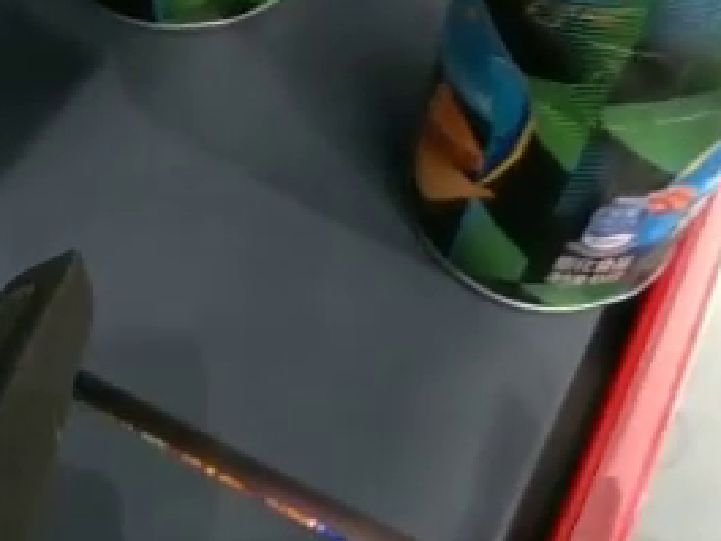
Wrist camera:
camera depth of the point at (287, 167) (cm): 21.4
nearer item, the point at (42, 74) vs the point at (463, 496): point at (463, 496)
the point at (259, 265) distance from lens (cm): 20.1
